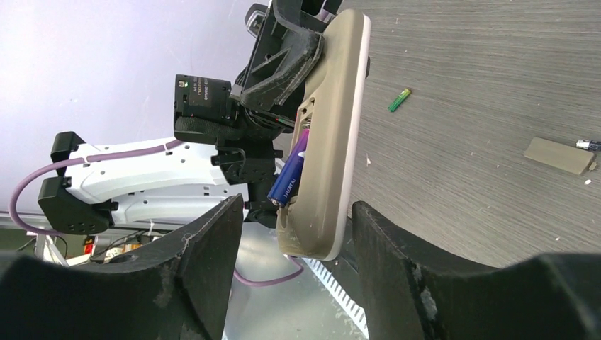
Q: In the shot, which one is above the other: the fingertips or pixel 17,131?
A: Pixel 17,131 appears above the fingertips in the shot.
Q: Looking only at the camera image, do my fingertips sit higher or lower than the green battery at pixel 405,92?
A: In the camera image, the fingertips appear lower than the green battery at pixel 405,92.
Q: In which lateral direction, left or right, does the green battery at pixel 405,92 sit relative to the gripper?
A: I'm going with right.
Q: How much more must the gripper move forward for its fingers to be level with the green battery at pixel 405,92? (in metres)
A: Estimated 0.311 metres.
